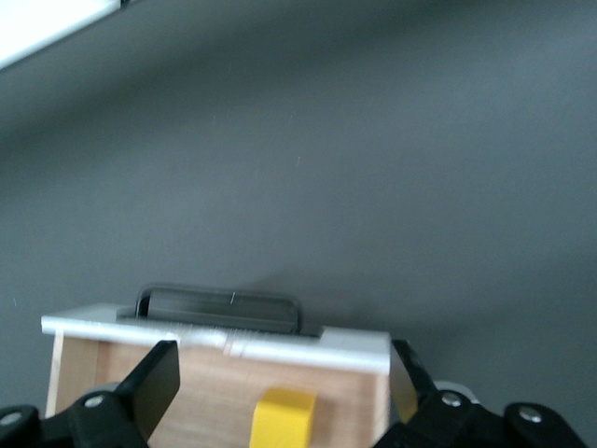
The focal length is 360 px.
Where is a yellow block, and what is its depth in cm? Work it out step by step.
Pixel: (283, 417)
Endpoints: (254, 416), (311, 423)
Size in pixels = √((311 - 254)² + (423 - 416)²) = 57 px
True size ≈ 5.1 cm
Depth = focal length · true size / size in pixels = 360 · 5.1 / 57 = 32.2 cm
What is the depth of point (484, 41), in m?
0.442
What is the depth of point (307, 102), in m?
0.472
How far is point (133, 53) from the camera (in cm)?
50.9
